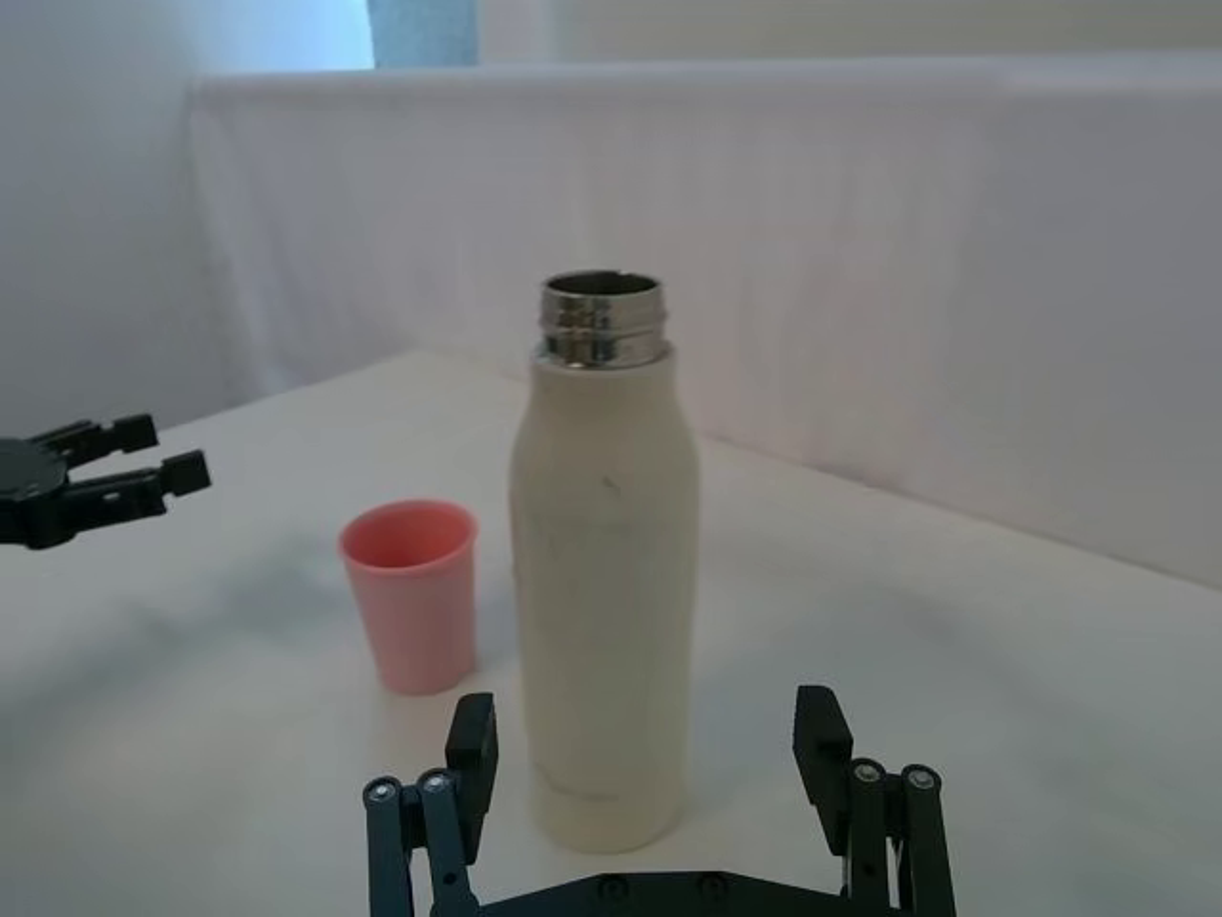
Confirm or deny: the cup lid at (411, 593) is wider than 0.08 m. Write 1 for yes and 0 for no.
0
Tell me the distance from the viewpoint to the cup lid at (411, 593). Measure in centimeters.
The distance between the lens and the cup lid at (411, 593) is 34.9 cm.
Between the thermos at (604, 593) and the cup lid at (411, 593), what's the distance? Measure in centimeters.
The thermos at (604, 593) and the cup lid at (411, 593) are 13.5 cm apart.
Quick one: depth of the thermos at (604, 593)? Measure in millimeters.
Looking through the camera, the thermos at (604, 593) is about 251 mm away.
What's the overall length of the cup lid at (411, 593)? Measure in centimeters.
The longest visible dimension of the cup lid at (411, 593) is 9.9 cm.
